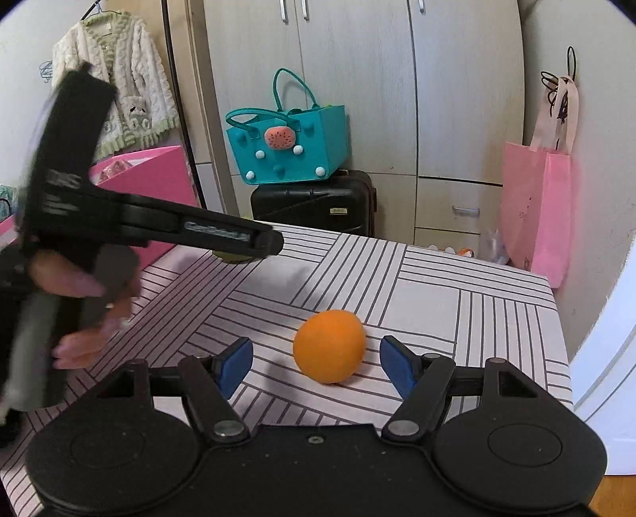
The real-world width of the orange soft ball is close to 4.1 cm.
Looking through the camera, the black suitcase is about 80.2 cm away.
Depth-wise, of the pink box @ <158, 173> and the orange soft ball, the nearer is the orange soft ball.
